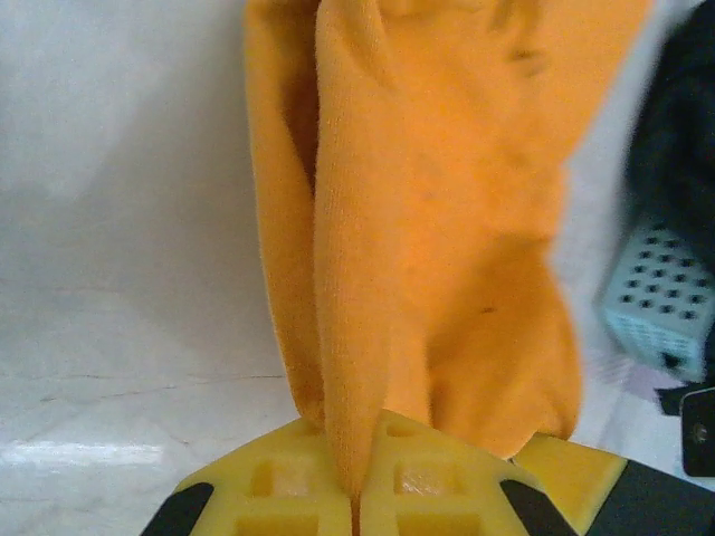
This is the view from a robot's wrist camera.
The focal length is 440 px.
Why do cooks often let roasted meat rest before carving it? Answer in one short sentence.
Resting helps the meat keep more of its juices when it is cut.
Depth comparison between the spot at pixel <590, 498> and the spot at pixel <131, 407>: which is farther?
spot at pixel <590, 498>
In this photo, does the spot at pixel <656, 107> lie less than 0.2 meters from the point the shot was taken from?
nope
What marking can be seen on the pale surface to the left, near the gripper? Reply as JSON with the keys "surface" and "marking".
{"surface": "pale, shiny surface", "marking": "thin, dark, crack-like lines"}
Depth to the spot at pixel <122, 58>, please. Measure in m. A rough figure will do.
0.11
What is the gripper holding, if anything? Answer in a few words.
An orange cloth
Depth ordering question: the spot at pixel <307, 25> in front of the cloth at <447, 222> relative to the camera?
yep
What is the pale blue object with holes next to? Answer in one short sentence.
It is next to a black item at the right side of the photo.
